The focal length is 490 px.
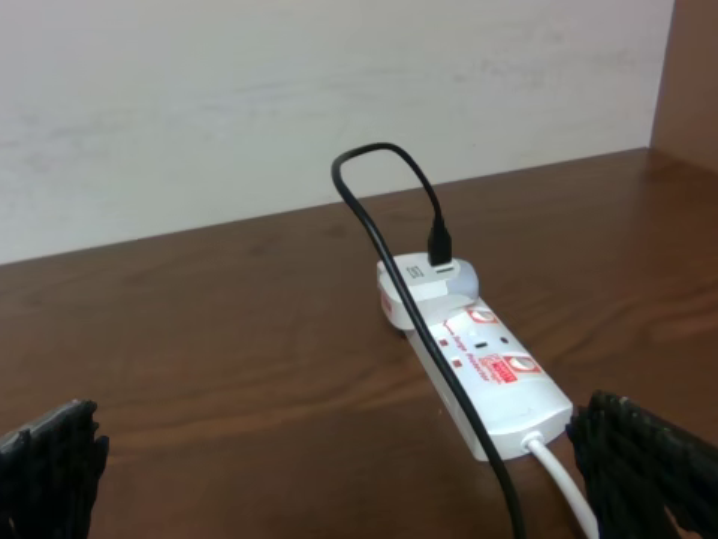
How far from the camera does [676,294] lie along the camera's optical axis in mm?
412

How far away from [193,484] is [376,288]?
0.754ft

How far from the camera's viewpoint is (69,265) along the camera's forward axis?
0.541 meters

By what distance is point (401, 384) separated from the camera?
0.341m

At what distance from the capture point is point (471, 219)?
0.559m

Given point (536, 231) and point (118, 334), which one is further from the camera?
point (536, 231)

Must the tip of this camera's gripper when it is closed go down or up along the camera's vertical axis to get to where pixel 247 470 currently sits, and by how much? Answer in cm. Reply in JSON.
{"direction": "down", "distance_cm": 8.7}

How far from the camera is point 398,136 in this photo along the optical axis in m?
0.611

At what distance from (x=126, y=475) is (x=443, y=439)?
196mm

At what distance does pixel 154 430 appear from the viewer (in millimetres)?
319

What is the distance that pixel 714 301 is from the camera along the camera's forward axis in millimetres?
399

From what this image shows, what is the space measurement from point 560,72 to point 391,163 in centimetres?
23.9

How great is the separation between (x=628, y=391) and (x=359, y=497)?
0.188 m

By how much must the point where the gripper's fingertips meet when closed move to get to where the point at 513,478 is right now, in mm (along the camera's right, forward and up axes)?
(91, 177, -80)

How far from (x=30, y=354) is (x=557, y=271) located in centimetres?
47.4

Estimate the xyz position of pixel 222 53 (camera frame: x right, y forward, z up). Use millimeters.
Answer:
(-149, 516, 235)

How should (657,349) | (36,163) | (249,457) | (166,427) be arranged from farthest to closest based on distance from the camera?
(36,163) → (657,349) → (166,427) → (249,457)

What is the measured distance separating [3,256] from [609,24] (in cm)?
79.1

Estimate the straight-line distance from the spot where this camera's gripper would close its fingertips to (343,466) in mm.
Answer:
209

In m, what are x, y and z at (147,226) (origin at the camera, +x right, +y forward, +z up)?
(-0.263, 0.584, 0.053)

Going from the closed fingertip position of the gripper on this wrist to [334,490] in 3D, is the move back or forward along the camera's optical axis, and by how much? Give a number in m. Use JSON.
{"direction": "forward", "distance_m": 0.179}

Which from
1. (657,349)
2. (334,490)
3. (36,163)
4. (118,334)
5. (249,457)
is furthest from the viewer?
(36,163)

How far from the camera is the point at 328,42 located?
0.539m

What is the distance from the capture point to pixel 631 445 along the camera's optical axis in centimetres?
8.0

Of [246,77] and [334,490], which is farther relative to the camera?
[246,77]

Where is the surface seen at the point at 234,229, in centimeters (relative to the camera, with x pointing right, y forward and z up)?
(-15.4, 58.7, 4.9)
